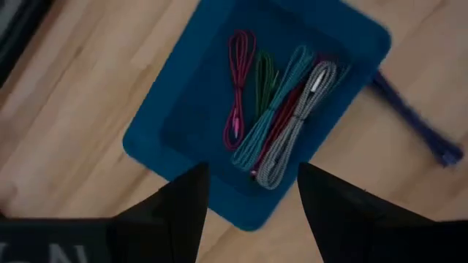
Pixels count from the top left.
1. How big is the gap between the gripper tips and the blue bin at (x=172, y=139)?
23.8 cm
